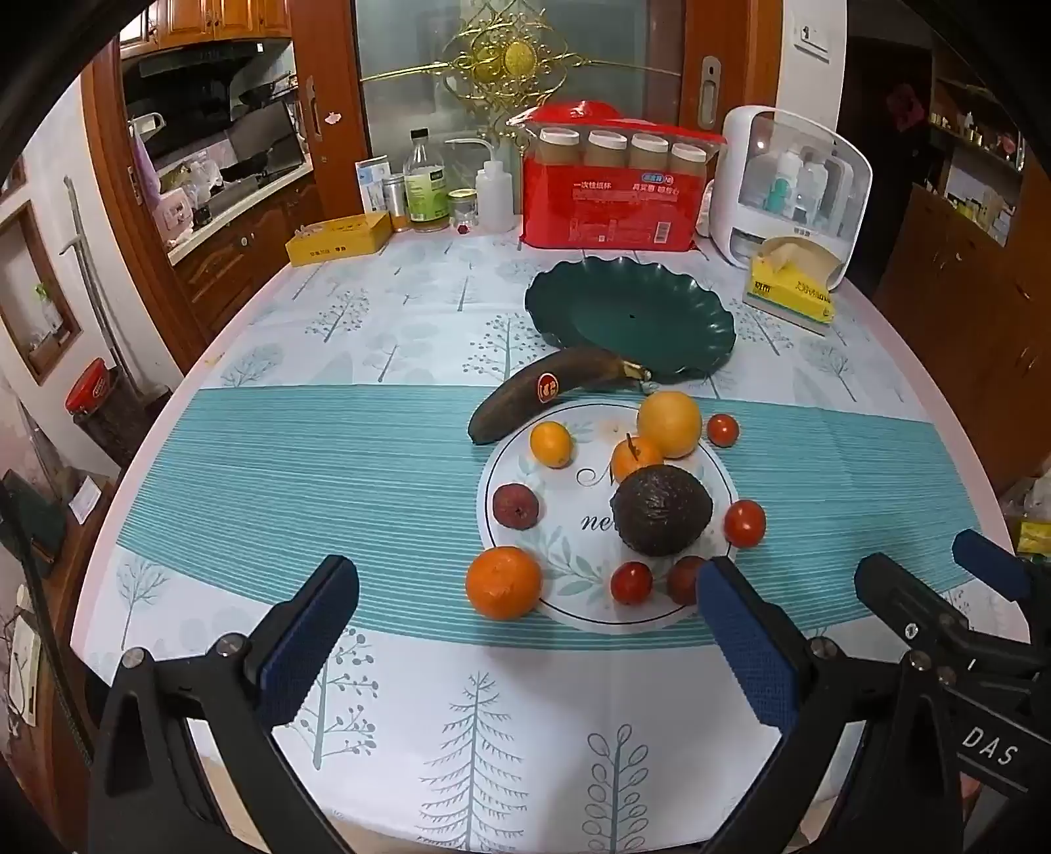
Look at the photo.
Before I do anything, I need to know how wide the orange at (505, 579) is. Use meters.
0.045 m

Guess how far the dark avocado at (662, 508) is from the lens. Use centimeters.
23.1 cm

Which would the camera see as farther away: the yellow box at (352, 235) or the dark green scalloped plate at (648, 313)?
The yellow box

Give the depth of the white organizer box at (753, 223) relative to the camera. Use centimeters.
48.1 cm

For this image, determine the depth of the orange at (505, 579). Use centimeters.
22.2 cm

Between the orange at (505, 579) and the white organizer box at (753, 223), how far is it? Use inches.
24.2 in

